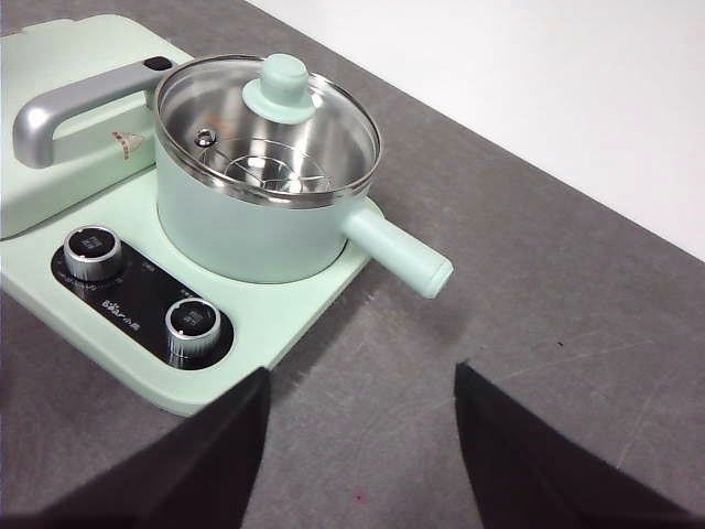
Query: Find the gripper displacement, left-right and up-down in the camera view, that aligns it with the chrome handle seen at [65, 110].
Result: Left 194 mm, up 47 mm
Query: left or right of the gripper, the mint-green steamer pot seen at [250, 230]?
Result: Left
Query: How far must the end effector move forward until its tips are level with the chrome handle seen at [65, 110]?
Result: About 238 mm
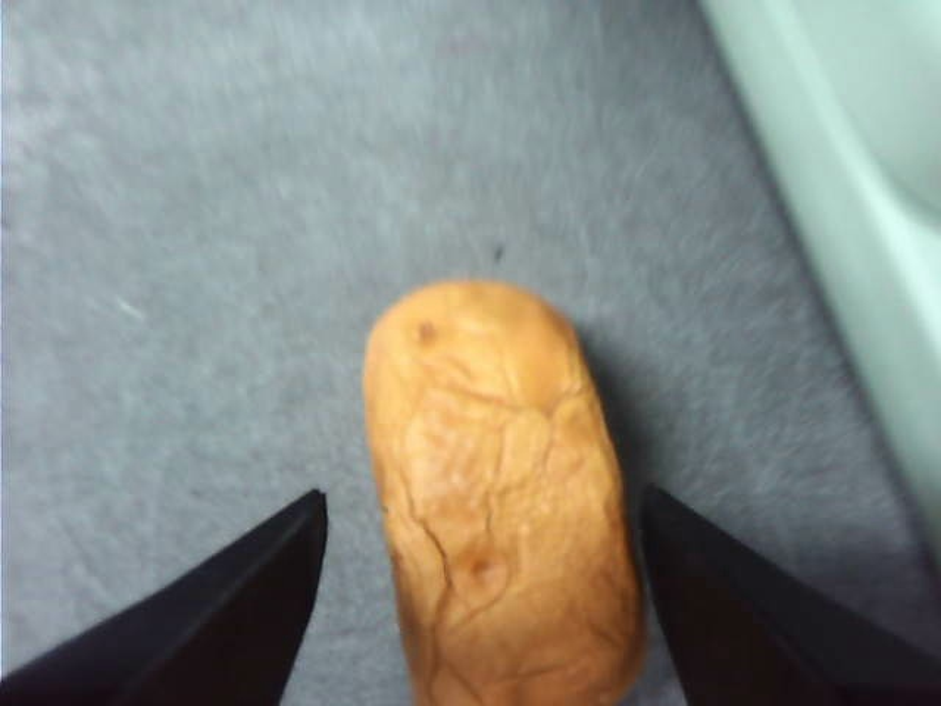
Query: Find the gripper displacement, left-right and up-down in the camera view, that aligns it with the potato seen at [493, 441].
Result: Right 1 mm, up 16 mm
